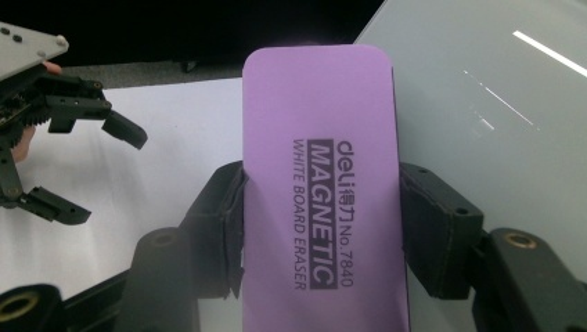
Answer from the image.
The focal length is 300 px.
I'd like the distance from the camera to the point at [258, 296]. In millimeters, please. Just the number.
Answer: 82
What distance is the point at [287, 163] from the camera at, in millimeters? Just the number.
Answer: 83
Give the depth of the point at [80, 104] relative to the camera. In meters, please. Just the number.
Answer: 0.265
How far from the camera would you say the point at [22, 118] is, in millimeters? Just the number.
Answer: 232
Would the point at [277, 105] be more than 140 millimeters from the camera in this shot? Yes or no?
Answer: no
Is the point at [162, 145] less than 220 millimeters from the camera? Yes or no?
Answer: no
